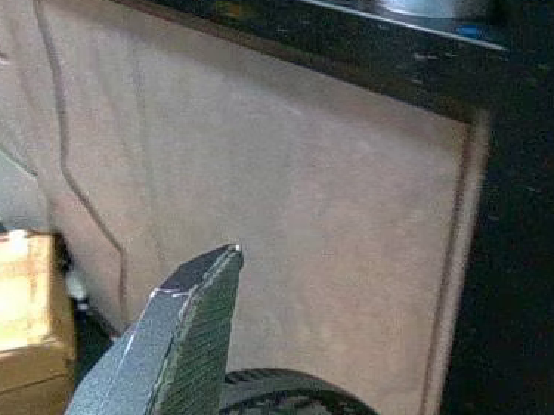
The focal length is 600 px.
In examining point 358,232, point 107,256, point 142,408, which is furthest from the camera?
point 107,256

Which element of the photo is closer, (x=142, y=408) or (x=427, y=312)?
(x=142, y=408)

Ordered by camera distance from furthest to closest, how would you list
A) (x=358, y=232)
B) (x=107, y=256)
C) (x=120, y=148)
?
(x=107, y=256), (x=120, y=148), (x=358, y=232)

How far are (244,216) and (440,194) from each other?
0.303m

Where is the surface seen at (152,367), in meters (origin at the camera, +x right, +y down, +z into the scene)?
(-0.015, 0.020, 0.077)

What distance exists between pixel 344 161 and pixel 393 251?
0.305ft

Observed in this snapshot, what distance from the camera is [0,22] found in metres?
1.121

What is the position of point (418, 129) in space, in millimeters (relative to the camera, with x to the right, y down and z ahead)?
(112, -61, 466)

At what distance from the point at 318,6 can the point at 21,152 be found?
1011mm

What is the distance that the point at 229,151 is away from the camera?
2.291 ft

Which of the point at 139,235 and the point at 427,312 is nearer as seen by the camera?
the point at 427,312

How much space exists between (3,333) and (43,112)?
38.3 centimetres

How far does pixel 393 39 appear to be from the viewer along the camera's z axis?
1.348ft

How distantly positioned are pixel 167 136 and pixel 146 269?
294 mm

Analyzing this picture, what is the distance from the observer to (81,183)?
1.101 meters

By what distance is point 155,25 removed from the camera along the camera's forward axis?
734mm

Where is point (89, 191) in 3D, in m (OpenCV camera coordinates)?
(-0.322, -0.029, 1.084)

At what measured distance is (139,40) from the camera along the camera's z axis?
77.7cm

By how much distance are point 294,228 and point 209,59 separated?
206 millimetres

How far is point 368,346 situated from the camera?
0.621 m

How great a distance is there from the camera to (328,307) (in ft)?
2.142

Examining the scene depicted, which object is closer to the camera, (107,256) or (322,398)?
(322,398)

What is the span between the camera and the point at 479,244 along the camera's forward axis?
39.7cm
